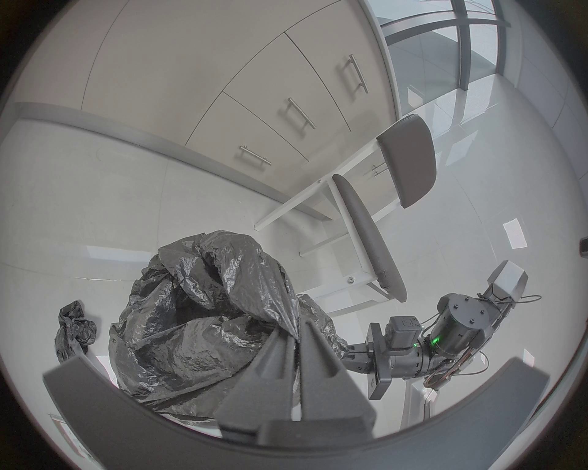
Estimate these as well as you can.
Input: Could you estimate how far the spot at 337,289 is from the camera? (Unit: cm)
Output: 32.2 centimetres
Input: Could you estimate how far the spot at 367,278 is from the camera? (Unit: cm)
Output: 28.5 centimetres
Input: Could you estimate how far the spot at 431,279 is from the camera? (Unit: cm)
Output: 90.6 centimetres
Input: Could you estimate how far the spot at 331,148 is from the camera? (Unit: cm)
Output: 63.3 centimetres
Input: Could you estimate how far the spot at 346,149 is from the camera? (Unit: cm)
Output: 65.4 centimetres
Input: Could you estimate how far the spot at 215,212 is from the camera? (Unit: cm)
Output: 56.8 centimetres
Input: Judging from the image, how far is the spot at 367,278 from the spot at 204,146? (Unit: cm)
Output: 61.7 centimetres
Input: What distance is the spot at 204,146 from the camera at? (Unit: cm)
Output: 45.3 centimetres
